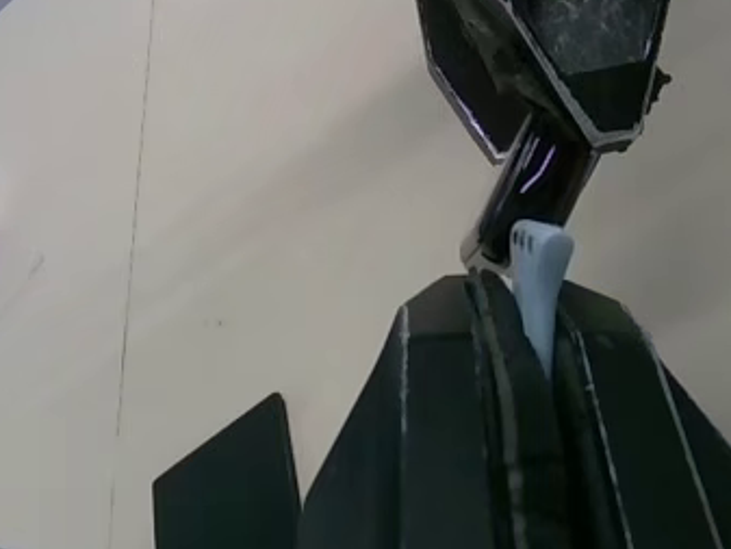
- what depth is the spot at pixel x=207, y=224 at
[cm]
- 34.0 centimetres
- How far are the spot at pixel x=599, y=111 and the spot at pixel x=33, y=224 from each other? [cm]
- 42.2 centimetres
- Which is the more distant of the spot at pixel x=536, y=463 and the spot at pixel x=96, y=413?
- the spot at pixel x=96, y=413
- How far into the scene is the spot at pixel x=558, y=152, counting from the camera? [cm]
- 9.0 centimetres
